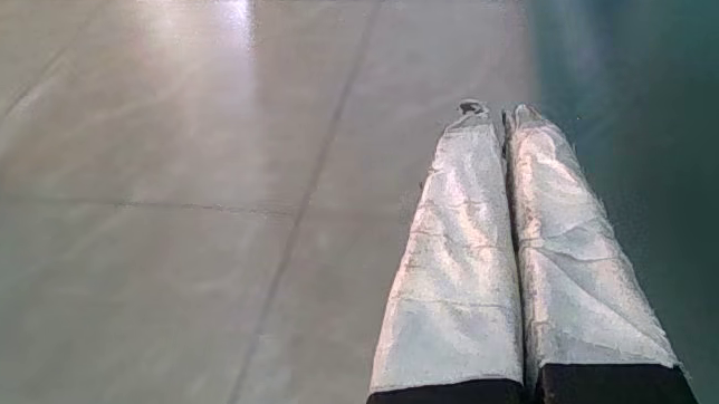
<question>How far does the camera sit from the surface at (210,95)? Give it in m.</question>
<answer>1.353</answer>
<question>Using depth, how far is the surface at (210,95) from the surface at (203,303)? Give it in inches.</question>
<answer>18.9</answer>
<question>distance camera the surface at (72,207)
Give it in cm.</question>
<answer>118.1</answer>
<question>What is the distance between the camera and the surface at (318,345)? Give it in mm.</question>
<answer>935</answer>
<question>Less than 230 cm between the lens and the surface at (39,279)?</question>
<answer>yes</answer>
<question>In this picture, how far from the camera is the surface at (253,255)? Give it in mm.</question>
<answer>1060</answer>
